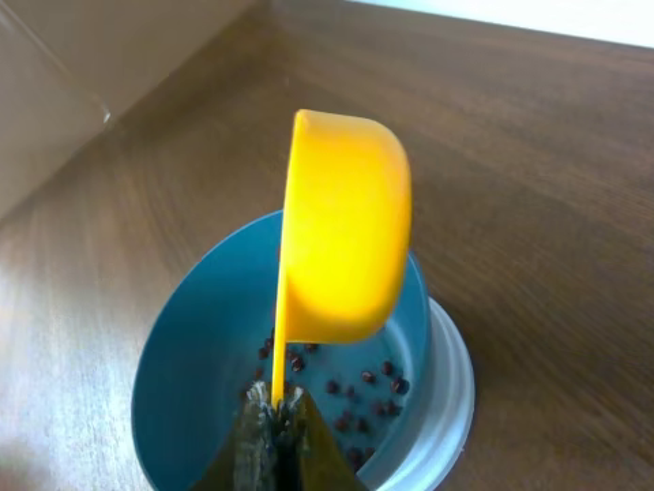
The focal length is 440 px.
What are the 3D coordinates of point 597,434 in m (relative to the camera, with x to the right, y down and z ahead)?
(0.131, 0.092, 0.227)

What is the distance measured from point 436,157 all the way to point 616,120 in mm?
126

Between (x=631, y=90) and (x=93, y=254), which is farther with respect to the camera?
(x=93, y=254)

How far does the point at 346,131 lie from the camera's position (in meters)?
0.110

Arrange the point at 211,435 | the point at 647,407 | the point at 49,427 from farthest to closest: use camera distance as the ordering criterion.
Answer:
1. the point at 49,427
2. the point at 211,435
3. the point at 647,407

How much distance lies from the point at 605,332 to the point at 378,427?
13.4 cm

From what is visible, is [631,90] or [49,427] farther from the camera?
[49,427]

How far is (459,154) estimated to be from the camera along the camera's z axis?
0.380 meters

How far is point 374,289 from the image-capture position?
4.12 inches

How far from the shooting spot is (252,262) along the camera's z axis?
0.942 feet

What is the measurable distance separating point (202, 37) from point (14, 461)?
2.614 ft

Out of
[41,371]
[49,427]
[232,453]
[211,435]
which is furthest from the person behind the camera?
[41,371]

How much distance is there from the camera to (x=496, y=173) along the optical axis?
351 mm

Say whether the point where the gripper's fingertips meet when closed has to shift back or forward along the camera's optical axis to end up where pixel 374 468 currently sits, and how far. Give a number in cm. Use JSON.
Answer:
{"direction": "forward", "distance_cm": 7.0}

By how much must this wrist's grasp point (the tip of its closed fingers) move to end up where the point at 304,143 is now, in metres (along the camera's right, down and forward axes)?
(0.004, -0.059, 0.010)

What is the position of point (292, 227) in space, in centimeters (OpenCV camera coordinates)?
(-0.8, -0.4, 10.0)

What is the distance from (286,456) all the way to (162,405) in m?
0.197

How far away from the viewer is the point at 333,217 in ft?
0.334

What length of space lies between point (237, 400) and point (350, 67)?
430mm

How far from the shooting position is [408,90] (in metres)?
0.469

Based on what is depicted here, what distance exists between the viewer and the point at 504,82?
0.409m

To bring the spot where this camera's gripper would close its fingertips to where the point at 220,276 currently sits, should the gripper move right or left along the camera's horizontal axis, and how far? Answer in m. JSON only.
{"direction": "left", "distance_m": 0.061}

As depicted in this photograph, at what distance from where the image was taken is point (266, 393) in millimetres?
85

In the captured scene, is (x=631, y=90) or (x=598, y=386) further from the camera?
(x=631, y=90)

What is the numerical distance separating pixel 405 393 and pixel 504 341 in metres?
0.076

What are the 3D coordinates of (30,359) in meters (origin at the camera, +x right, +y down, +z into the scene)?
(-0.353, 0.136, 0.493)

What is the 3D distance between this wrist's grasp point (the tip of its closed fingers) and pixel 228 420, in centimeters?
19.4
